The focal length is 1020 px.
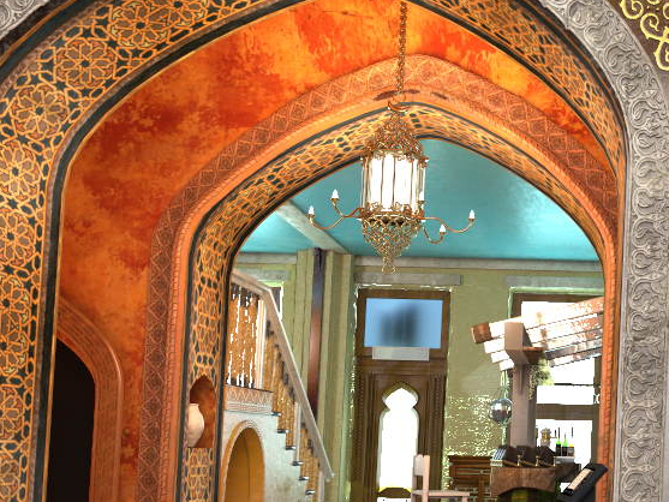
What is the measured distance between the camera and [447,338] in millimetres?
16551

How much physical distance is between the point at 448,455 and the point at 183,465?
280 inches

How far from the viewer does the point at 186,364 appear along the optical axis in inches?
364

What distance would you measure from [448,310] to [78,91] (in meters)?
10.4

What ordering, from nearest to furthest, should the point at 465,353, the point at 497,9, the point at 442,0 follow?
the point at 497,9, the point at 442,0, the point at 465,353

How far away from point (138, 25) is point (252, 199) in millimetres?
3261

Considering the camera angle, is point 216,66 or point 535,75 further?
point 216,66

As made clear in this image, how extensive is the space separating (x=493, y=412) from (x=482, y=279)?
387 centimetres

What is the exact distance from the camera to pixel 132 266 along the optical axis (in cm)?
935

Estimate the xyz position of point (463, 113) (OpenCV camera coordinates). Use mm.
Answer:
(1063, -1163, 8932)

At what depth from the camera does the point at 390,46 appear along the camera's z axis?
8980 millimetres

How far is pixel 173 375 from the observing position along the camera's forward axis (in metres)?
9.03

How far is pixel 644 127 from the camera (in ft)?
17.3

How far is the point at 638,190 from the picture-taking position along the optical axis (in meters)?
5.23

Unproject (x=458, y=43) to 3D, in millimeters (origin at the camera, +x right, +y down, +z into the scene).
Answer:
(1001, -1709, 8836)

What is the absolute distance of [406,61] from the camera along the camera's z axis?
352 inches

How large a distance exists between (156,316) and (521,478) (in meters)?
3.58

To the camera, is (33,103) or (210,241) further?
(210,241)

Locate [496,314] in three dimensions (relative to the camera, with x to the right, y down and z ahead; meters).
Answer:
(2.54, 0.97, 16.34)

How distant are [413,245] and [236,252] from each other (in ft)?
19.3

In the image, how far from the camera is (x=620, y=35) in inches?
212

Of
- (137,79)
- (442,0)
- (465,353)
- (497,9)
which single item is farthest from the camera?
(465,353)

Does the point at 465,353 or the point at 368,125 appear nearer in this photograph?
the point at 368,125
